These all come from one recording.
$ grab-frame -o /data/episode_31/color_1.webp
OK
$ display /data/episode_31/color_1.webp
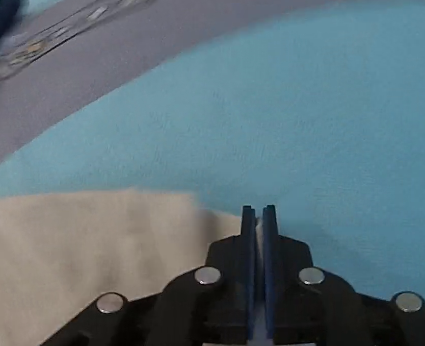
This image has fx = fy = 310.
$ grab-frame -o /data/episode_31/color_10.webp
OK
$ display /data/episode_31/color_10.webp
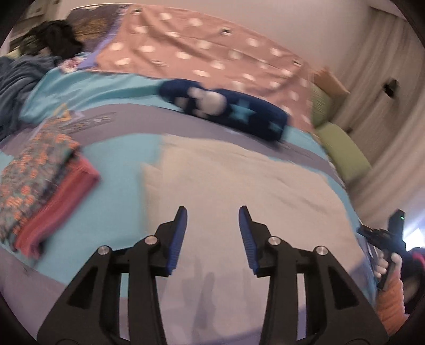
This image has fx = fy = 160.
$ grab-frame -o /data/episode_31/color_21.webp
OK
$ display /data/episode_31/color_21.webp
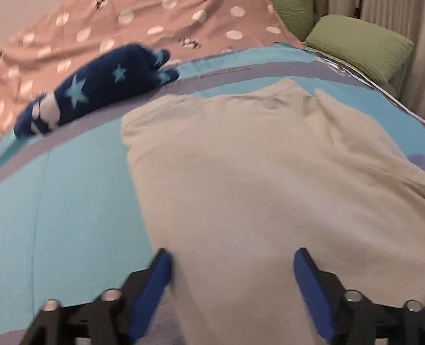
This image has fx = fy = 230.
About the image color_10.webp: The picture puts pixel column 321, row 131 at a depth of 113 cm.
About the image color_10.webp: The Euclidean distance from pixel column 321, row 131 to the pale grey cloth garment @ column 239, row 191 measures 130 cm.
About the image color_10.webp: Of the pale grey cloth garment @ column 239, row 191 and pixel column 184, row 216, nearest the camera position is pixel column 184, row 216.
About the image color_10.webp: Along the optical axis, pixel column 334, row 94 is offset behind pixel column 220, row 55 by 27 cm.
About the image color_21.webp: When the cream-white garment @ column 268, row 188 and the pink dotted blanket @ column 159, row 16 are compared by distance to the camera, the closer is the cream-white garment.
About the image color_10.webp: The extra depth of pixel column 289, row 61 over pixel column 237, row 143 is 57 cm.
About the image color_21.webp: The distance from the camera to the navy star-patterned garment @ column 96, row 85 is 31 cm.
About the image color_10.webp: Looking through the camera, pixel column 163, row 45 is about 66 cm away.
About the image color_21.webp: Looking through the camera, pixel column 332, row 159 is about 17 cm away.
